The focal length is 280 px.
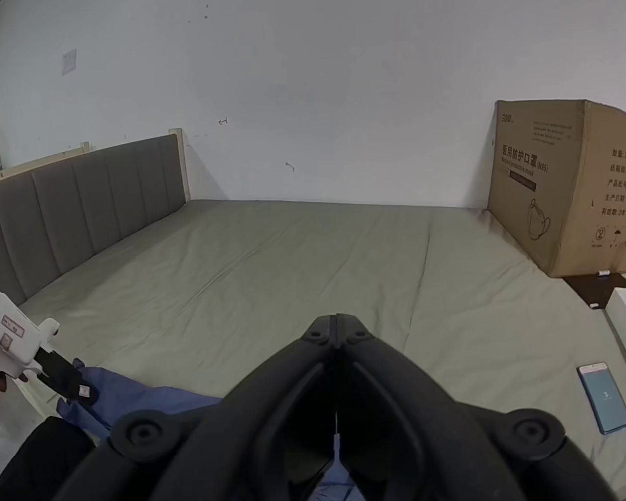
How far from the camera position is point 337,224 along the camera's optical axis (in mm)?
1017

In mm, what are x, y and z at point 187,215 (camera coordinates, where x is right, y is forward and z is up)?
(-562, 1172, 142)

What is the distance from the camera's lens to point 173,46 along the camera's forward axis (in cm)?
104.8

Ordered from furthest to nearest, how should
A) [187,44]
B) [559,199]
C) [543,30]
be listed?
[187,44], [543,30], [559,199]

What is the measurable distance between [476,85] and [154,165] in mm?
1447

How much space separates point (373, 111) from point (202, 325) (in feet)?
3.28

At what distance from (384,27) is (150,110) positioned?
126.4 cm

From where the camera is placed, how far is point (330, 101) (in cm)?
105.5

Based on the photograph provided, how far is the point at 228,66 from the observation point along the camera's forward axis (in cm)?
105.9

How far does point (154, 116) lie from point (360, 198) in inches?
46.61

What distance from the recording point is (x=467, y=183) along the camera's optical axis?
3.568 feet

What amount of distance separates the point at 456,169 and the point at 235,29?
1.20 m

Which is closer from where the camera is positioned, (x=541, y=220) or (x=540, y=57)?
(x=541, y=220)

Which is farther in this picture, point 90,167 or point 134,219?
point 134,219

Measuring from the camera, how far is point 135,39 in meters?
1.05

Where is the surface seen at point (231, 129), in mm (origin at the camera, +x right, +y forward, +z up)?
(-397, 1202, 559)

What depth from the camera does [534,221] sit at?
2.298ft

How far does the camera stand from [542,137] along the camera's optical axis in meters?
0.61

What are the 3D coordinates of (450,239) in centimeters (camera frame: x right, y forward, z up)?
(46.0, 86.2, 2.6)

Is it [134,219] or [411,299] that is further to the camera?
[134,219]

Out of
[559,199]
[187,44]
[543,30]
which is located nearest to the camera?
[559,199]

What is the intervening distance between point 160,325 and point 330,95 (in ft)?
3.39

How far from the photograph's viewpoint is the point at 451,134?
1.01 m
